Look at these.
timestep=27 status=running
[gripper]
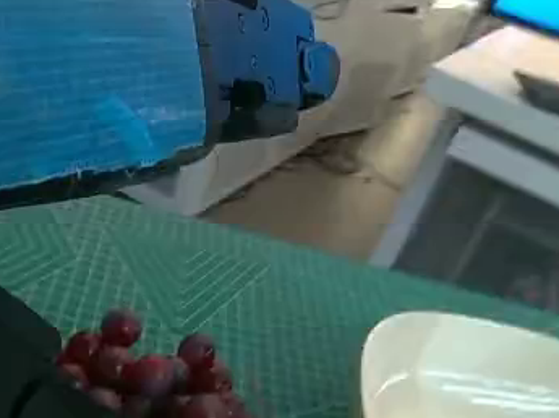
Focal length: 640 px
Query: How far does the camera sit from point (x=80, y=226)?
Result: 1.4 feet, roughly.
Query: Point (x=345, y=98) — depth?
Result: About 9.3 feet.
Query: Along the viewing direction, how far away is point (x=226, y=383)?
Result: 0.9 feet, roughly.
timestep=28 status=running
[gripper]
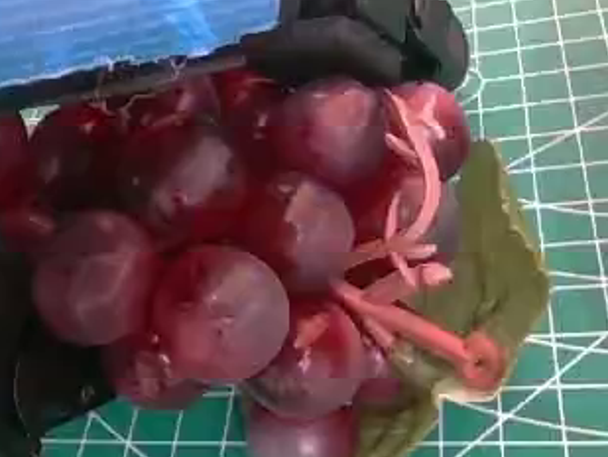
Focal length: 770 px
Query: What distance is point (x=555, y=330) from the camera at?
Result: Roughly 0.4 feet.
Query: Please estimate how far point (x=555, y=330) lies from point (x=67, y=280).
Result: About 0.3 feet.
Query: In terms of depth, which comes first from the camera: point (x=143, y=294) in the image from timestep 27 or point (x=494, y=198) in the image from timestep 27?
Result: Looks like point (x=143, y=294) in the image from timestep 27.
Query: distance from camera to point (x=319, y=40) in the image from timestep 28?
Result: I'd estimate 0.4 feet.
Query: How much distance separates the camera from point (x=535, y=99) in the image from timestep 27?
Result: It's about 4.3 feet away.
